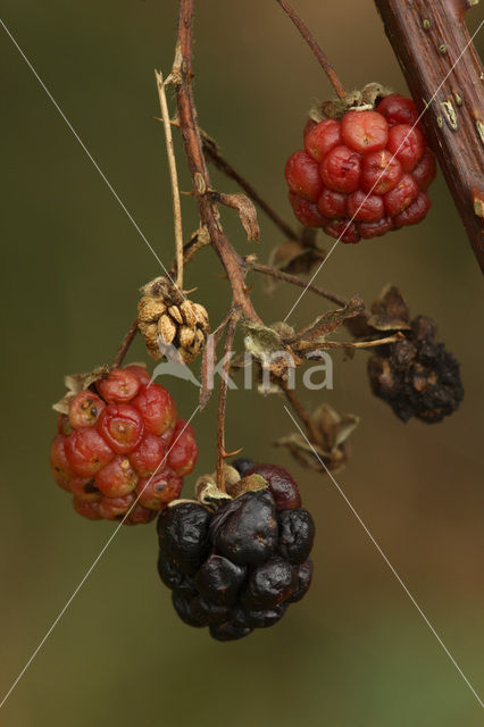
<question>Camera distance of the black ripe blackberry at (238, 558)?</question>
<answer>About 4 inches</answer>
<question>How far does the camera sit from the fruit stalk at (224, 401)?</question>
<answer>About 4 inches</answer>
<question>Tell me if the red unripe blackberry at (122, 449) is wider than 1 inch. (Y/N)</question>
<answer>N</answer>
